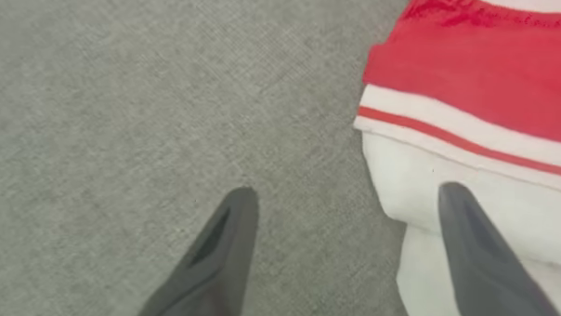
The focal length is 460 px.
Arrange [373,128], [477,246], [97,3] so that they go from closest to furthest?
[477,246] < [373,128] < [97,3]

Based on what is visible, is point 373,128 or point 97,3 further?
point 97,3

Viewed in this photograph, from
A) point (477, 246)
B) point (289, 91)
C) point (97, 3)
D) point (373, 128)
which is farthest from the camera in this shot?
point (97, 3)

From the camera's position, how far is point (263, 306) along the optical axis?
0.485 ft

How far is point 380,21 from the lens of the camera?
7.25 inches

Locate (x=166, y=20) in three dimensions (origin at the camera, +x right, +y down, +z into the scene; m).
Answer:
(-0.046, -0.057, 0.200)

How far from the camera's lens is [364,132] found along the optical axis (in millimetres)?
158

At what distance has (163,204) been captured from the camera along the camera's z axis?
0.166 meters

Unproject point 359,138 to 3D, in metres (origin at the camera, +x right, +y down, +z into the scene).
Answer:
(0.029, -0.007, 0.165)

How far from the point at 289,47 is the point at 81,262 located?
10.7 centimetres

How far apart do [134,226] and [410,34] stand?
121 mm

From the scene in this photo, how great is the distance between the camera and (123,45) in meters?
0.198

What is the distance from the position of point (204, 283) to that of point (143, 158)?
10.5 cm

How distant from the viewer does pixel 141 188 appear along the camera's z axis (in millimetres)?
170

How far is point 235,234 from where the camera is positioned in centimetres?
8.8

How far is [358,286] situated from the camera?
0.145 meters

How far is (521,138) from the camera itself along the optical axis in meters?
0.126

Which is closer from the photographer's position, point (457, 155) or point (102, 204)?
point (457, 155)

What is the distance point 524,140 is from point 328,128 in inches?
2.75

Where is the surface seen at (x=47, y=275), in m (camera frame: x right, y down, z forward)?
(-0.075, 0.039, 0.163)

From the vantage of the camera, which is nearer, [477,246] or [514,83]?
[477,246]

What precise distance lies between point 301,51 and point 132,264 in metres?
0.099

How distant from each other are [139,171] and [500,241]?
130 millimetres
